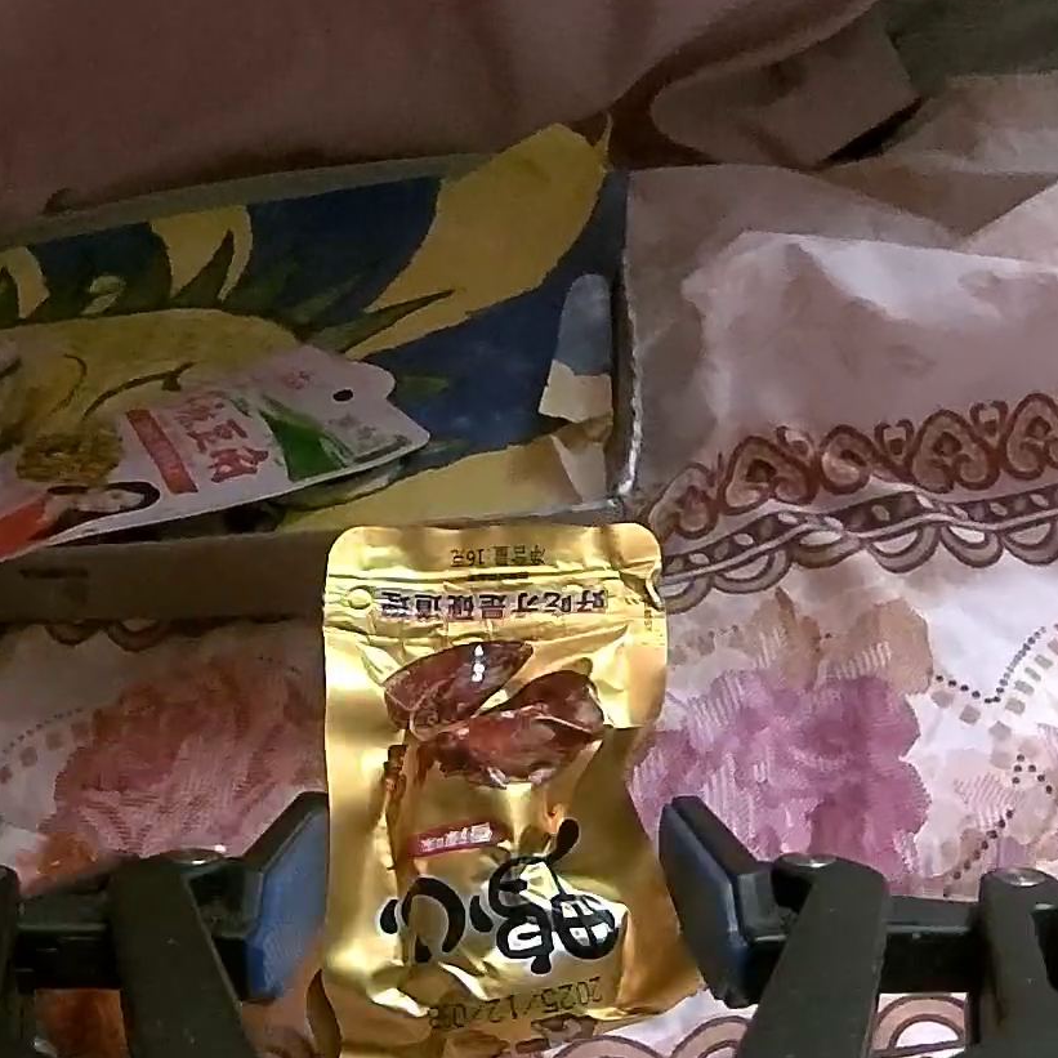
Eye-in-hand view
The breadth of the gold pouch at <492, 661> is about 2 in.
